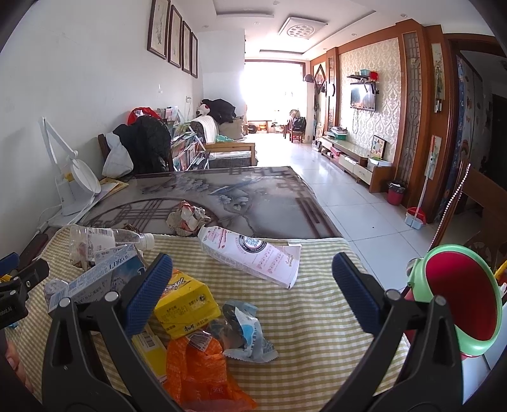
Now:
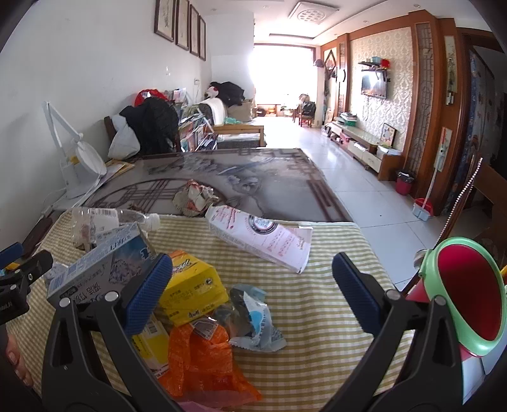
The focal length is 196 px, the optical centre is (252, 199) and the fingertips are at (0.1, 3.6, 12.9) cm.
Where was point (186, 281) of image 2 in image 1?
[181, 297]
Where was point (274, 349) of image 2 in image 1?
[267, 360]
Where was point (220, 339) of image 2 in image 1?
[214, 350]
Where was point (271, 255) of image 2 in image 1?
[261, 272]
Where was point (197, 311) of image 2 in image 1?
[192, 325]
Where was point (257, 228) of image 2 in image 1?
[247, 247]
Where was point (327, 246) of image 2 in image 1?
[316, 262]
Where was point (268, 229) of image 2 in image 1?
[257, 248]
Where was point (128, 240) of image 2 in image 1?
[126, 260]
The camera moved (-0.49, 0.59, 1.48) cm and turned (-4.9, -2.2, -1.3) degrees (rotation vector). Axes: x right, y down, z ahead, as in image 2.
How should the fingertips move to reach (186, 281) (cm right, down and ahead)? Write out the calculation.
Match in image 1: (181, 297)
Lens distortion: too large to triangulate
Depth ≈ 13.9 cm
Right of the camera ≈ -5.2 cm
Down from the camera ≈ 6.5 cm
Offset = (right, down, depth) - fingertips = (-5.2, 6.5, 13.9) - (0.1, 3.6, 12.9) = (-5.3, 2.9, 1.0) cm
Between the fingers? no
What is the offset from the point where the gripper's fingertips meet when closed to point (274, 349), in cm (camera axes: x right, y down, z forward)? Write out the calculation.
Match in image 1: (267, 360)
Lens distortion: too large to triangulate
Depth ≈ 15.7 cm
Right of the camera ≈ 2.3 cm
Down from the camera ≈ 15.6 cm
Offset = (right, down, depth) - fingertips = (2.3, 15.6, 15.7) - (0.1, 3.6, 12.9) = (2.2, 12.0, 2.8) cm
Between the fingers? no
